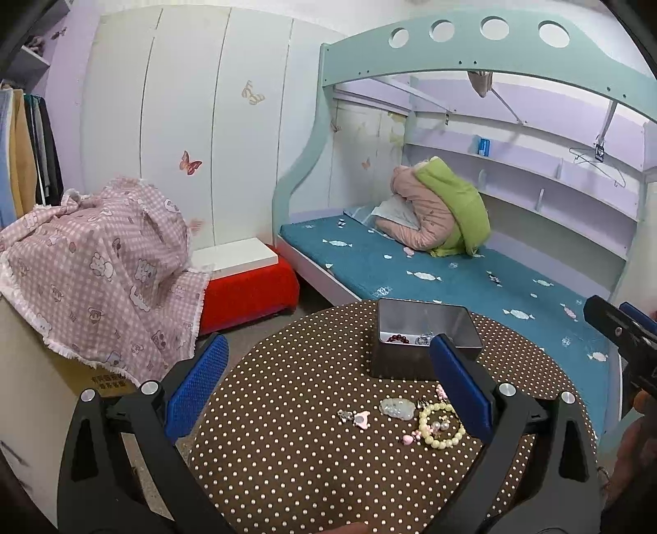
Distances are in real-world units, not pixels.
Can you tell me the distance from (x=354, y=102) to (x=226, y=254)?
129.9cm

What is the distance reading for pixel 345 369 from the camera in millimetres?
320

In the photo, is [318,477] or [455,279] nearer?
[318,477]

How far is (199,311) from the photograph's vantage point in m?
1.019

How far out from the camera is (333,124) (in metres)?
1.479

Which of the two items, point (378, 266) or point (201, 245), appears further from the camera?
point (201, 245)

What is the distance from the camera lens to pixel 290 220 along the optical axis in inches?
63.39

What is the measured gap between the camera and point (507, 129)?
1.207 metres

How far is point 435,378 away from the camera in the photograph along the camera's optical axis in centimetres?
29.8

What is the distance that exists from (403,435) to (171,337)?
0.782 meters

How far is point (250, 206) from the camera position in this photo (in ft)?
4.659

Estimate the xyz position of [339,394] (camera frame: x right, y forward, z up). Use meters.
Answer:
(0.014, 0.282, -0.160)

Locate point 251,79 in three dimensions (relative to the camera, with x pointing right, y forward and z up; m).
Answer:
(-0.428, 1.063, 1.022)

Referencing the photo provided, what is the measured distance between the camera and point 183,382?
0.232ft

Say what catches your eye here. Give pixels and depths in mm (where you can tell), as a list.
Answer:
- cream pearl bracelet [442,425]
- pale jade stone [397,408]: 257 mm
- round brown polka-dot table [312,431]: 232 mm
- grey metal tin [427,325]: 369 mm

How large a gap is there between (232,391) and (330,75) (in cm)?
158.5

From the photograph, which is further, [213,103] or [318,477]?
[213,103]

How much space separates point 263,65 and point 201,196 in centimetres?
83.4
